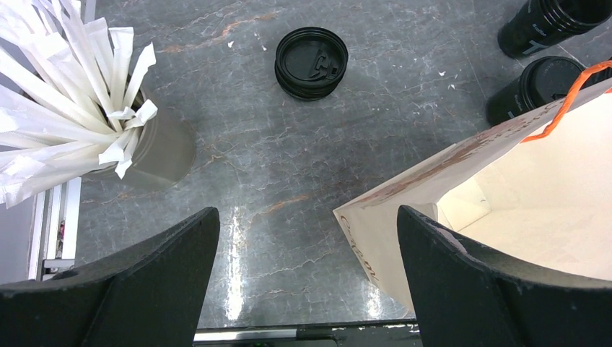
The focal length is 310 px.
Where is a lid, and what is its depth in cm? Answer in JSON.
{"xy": [311, 61], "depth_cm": 41.0}
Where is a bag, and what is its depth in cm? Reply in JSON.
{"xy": [513, 189], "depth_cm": 38.6}
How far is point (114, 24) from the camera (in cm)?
42.7
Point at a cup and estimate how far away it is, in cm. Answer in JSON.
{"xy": [543, 84], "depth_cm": 37.0}
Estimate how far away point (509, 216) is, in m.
0.39
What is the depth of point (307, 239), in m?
0.42
